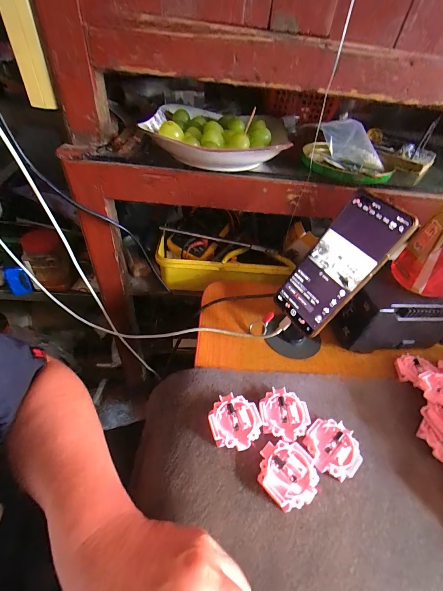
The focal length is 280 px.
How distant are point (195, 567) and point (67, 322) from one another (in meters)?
0.769

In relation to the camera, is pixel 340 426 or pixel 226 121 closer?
pixel 340 426

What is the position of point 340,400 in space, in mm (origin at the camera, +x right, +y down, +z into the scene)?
(142, 125, 332)

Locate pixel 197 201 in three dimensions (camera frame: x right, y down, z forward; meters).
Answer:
(-0.034, -0.131, 0.388)

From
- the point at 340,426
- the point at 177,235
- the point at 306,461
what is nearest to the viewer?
the point at 306,461

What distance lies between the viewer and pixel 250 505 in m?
0.249

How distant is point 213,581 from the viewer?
16.9 cm

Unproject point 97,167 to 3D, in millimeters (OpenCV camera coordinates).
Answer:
(-157, -163, 351)

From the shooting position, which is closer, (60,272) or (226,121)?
(226,121)

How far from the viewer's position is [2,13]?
271mm

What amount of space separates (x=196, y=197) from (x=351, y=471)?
1.190ft

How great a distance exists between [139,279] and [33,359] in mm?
283

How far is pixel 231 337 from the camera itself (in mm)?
388

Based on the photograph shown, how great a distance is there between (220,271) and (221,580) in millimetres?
392

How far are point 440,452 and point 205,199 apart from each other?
40.1 centimetres

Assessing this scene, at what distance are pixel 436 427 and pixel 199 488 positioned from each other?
25.8cm

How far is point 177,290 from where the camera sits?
1.764 ft

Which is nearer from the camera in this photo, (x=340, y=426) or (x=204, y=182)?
(x=340, y=426)

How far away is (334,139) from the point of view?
0.435 metres

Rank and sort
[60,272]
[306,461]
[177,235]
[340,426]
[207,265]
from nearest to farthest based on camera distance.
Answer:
[306,461], [340,426], [207,265], [177,235], [60,272]

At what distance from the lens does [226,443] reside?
27.3cm

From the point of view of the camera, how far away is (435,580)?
227mm

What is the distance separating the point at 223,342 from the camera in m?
0.386
